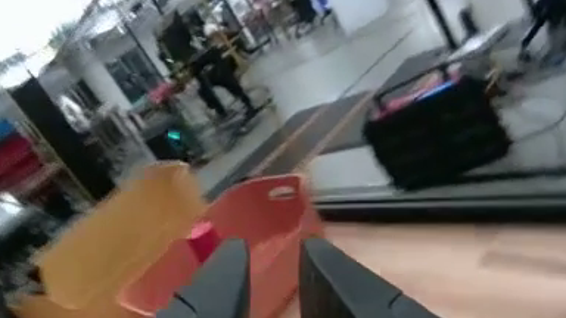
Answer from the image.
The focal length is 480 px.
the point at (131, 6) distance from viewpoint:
4.05 m.
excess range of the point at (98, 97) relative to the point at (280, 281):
3.61 m.
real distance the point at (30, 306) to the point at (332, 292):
0.56 m.
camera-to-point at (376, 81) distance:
3.76 m.
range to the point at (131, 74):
4.14 m.
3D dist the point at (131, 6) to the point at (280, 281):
4.09 m.
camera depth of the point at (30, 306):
0.52 m.
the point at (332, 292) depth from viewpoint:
0.08 m.
